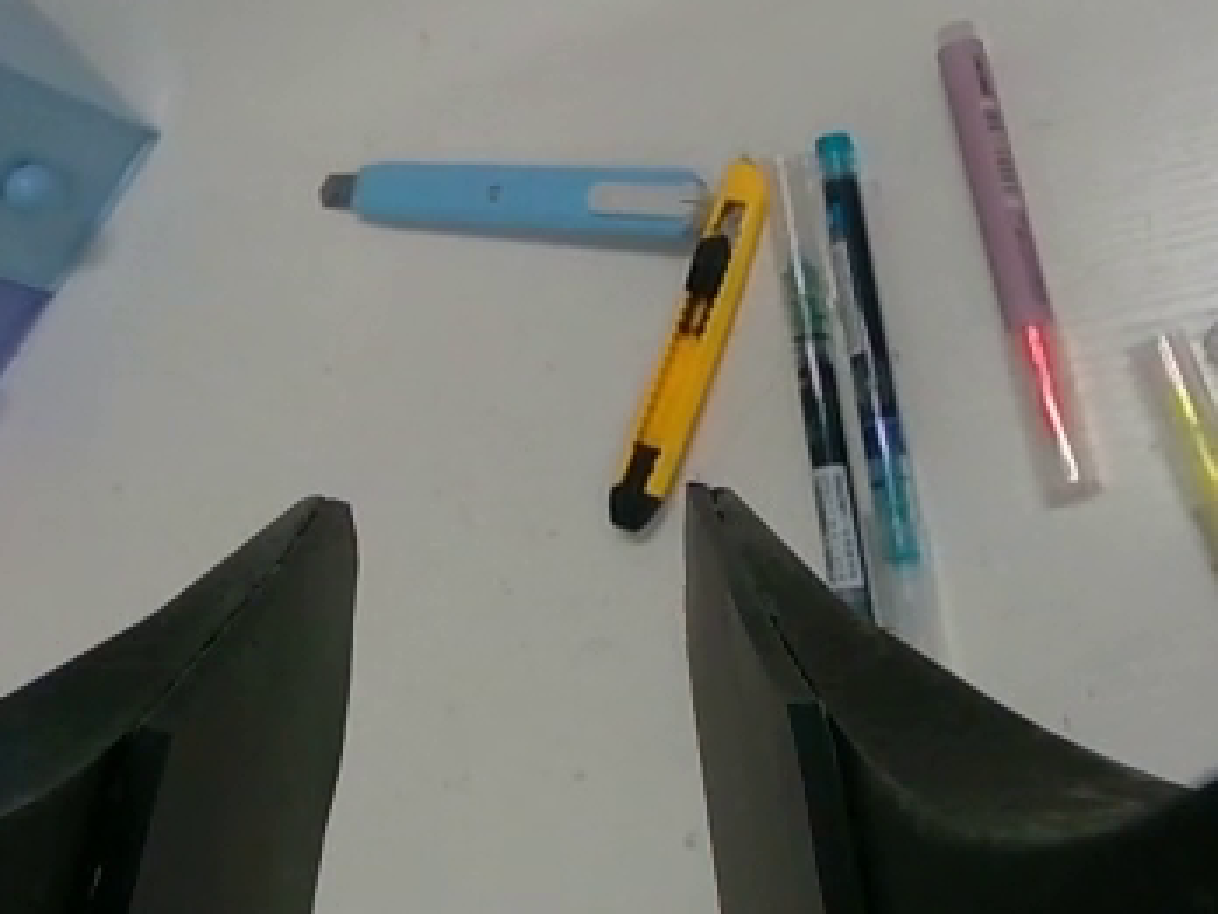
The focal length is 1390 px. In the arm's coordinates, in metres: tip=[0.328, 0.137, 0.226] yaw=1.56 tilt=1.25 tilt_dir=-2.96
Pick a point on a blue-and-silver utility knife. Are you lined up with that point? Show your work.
Blue-and-silver utility knife: pixel (547, 201)
Where the gripper would land if lowered straight down: (1004, 663)
Gap right in the picture ~ -0.108 m
Gap up in the picture ~ 0.134 m
Picture right, in the arm's axes = (cos(yaw), sin(yaw)) = (cos(1.56), sin(1.56)) = (0.011, 1.000)
Picture up, in the arm's axes = (-sin(yaw), cos(yaw)) = (-1.000, 0.011)
Move = gap right * picture right + gap up * picture up = -0.108 * (0.011, 1.000) + 0.134 * (-1.000, 0.011) = (-0.135, -0.107) m
Goal = tip + move = (0.328, 0.137) + (-0.135, -0.107) = (0.193, 0.030) m
Length of the move = sqrt((-0.135)**2 + (-0.107)**2) = 0.172 m
Lined up (within 0.02 m)? 0.172 >= 0.02, so no
